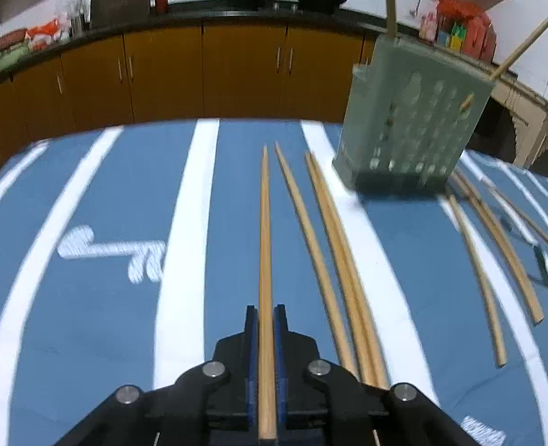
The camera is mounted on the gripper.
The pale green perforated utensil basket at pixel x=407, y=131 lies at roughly 0.216 m from the camera.
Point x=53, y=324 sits 0.131 m from the camera.
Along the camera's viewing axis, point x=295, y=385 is 0.071 m out.
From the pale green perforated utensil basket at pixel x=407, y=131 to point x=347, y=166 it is 0.069 m.
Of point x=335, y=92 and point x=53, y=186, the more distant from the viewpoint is point x=335, y=92.
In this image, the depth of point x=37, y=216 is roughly 0.199 m.
